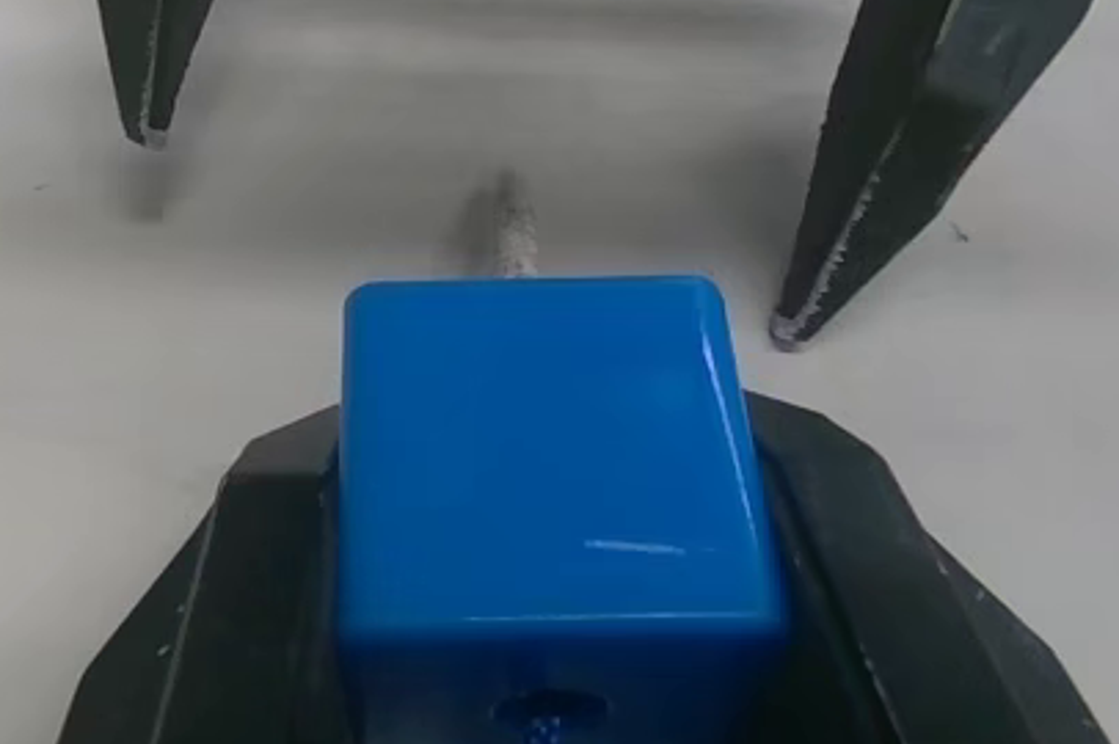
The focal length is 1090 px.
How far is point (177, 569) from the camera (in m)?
0.072
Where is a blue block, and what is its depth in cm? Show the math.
Pixel: (555, 500)
Edges: (340, 531), (770, 531)
Span in pixels = 770 − 340 = 430 px
Actual span ≈ 2.8 cm
Depth = focal length × actual span / span in pixels = 1090 × 2.8 / 430 = 7.1 cm
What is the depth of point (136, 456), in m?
0.103
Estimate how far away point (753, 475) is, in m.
0.073
